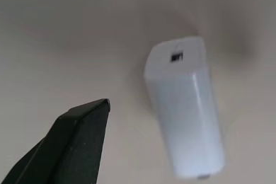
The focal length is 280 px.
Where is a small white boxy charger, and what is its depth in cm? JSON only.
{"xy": [185, 106], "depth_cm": 10.2}
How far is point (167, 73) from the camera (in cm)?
9.8
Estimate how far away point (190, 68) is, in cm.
9.6
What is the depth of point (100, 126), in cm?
9.4
